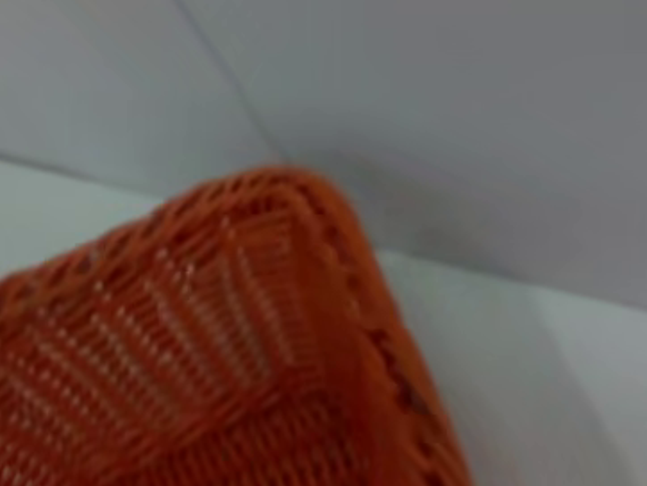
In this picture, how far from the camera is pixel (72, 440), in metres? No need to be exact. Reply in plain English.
Pixel (72, 440) is at a depth of 0.42m.
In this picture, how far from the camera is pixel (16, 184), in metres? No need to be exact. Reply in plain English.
Pixel (16, 184) is at a depth of 0.57m.
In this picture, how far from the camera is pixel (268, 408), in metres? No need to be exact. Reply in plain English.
Pixel (268, 408) is at a depth of 0.42m.
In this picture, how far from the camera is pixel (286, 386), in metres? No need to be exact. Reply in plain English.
Pixel (286, 386) is at a depth of 0.42m.
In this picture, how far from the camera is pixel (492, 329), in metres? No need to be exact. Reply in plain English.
Pixel (492, 329) is at a depth of 0.39m.
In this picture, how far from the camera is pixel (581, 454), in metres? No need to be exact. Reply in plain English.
Pixel (581, 454) is at a depth of 0.36m.
